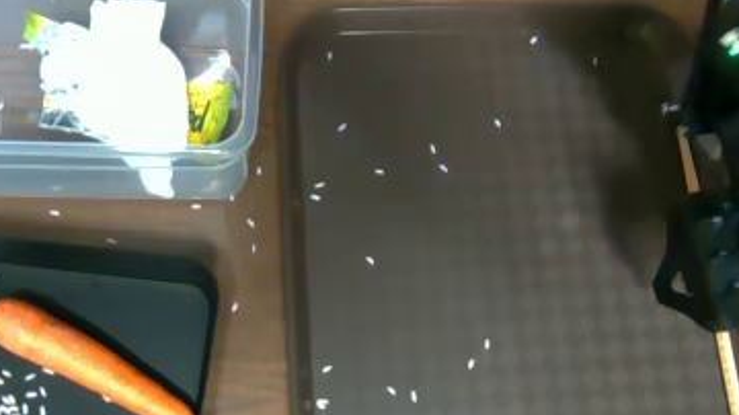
Question: Need depth of the point at <44, 352> from the camera. In metres, please. No need to be exact.
Answer: 0.38

Question: Need depth of the point at <292, 261> from the camera. In metres, please. No need to be exact.
Answer: 0.43

Question: Need depth of the point at <356, 294> from the camera. In metres, please. No need to be exact.
Answer: 0.43

Question: Need depth of the point at <733, 206> from the camera. In metres, please. No need to be exact.
Answer: 0.32

Question: Need depth of the point at <335, 95> from the camera. In metres, please. No need to be exact.
Answer: 0.48

Question: Need depth of the point at <251, 128> from the camera. In metres, please. No need to be exact.
Answer: 0.36

Question: Give me the range from the camera to the point at <450, 395>. In metres, please. No need to be exact.
Answer: 0.41

Question: What is the direct line distance between the point at <733, 206> and the point at <356, 294>, in metres? No need to be exact.
Answer: 0.22

